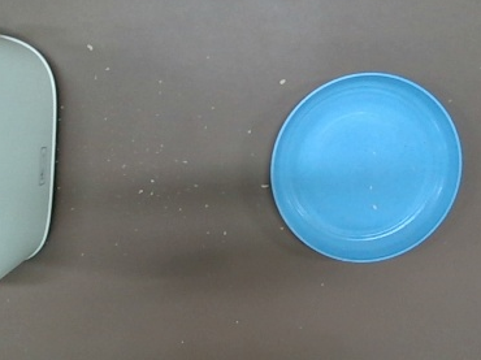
If the camera panned right, would the blue plate at (367, 154)'s distance from the centre of the view grow?
No.
For the blue plate at (367, 154) to be kept by the crop, which half of the frame should be trimmed off, right or left?
Left.
